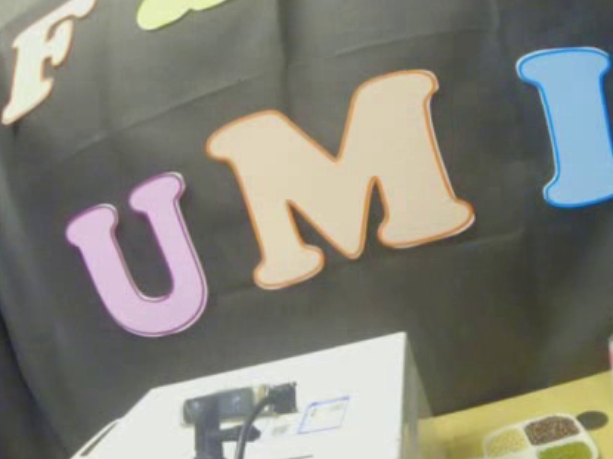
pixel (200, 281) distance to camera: 81.4 cm
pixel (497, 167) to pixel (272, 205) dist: 35.5 cm
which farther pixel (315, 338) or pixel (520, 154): Pixel (315, 338)
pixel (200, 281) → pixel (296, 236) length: 19.5 cm
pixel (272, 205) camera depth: 76.4 cm
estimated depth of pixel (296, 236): 76.5 cm
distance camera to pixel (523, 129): 67.4 cm
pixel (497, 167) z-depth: 69.1 cm
